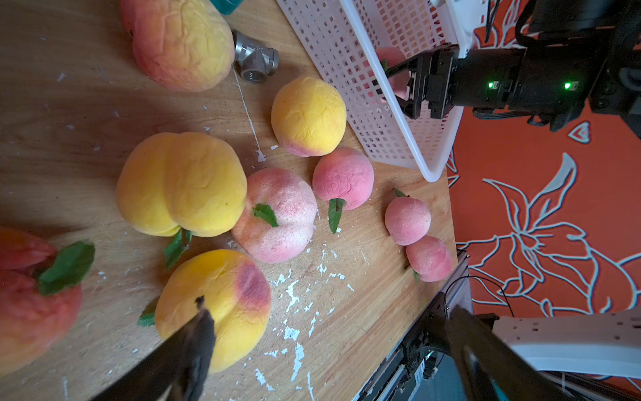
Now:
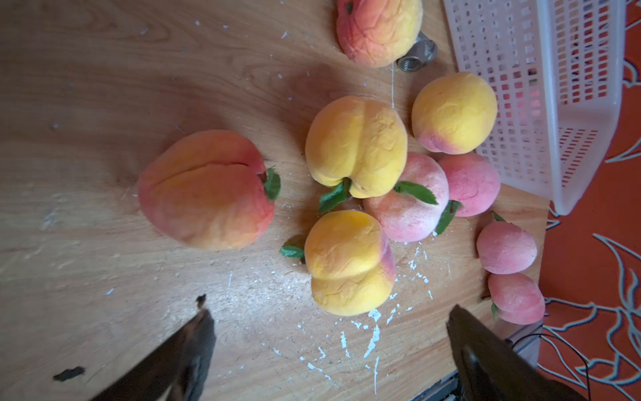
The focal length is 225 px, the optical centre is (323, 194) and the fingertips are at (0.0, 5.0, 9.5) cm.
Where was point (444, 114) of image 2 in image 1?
[292, 122]
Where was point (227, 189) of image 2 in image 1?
out of view
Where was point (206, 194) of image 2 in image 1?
out of view
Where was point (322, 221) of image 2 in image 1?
[173, 276]
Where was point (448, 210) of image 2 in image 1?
[334, 208]
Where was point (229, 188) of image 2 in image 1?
out of view
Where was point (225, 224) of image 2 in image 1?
out of view
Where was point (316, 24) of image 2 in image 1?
[111, 55]
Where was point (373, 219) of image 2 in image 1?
[237, 253]
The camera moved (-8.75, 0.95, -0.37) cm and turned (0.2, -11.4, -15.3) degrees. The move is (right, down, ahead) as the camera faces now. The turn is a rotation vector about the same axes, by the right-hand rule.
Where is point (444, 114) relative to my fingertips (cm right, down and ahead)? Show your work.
Same point in image 1: (292, 122)
Lens distortion: small
Corrected for the turn = (292, 122) rotated by (-0.2, 11.4, 15.3) degrees = (356, 123)
Parallax in x = 356 − 444 = -88 px
Pixels from centre = 356 − 323 = 33 px
Depth = (focal length × move right − pixels from centre × move ahead) / parallax = (225 × (-8.75) − 33 × (-0.37)) / (-88) = (-1968.75 − (-12.21)) / (-88) = -1956.54 / (-88) = 22.2 cm
Right of the camera ≈ 11.9 cm
Down from the camera ≈ -7.4 cm
From the fingertips = (right, down, depth) − fingertips = (11.9, -7.4, 22.2) − (0.0, 5.0, 9.5) = (11.9, -12.4, 12.7) cm
Between the fingers? no
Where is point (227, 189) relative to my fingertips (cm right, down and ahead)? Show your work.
Same point in image 1: out of view, so can't triangulate
Depth by eye ≈ 11.8 cm
Right of the camera = (x − centre x) × depth / focal length = (227 − 323) × 11.8 / 225 = -5.0 cm
Down from the camera = (y − centre y) × depth / focal length = (189 − 194) × 11.8 / 225 = -0.3 cm
From the fingertips = (right, down, depth) − fingertips = (-5.0, -0.3, 11.8) − (0.0, 5.0, 9.5) = (-5.0, -5.3, 2.3) cm
Between the fingers? no
